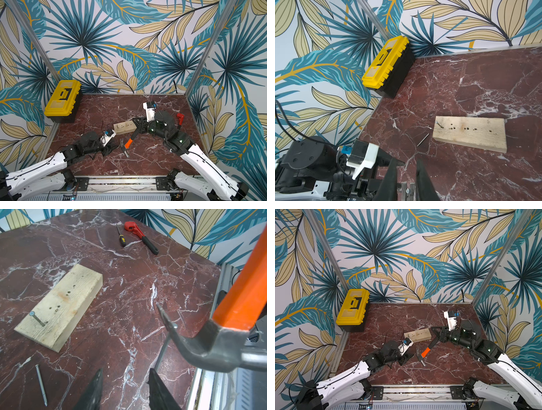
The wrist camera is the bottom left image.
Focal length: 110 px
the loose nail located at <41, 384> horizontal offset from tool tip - 152 mm left
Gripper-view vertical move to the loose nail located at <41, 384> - down
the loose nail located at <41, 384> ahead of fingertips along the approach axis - 62 mm
